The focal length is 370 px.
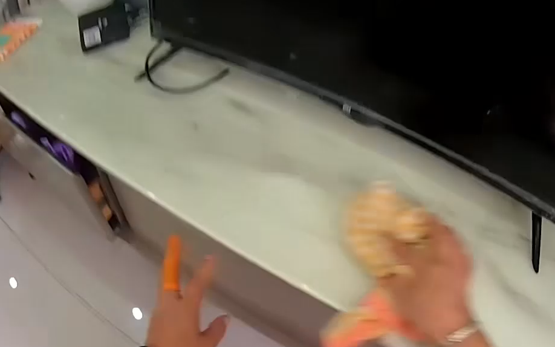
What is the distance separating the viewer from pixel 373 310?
0.349 m

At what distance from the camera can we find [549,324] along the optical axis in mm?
359

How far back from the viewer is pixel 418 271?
1.129 ft

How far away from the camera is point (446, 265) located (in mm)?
340

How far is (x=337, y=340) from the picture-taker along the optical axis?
35.2 centimetres

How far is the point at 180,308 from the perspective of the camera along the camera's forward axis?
36.5cm

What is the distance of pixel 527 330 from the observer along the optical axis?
35.8cm

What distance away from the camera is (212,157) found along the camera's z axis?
0.483m

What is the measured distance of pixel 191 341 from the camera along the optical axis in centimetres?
34.2
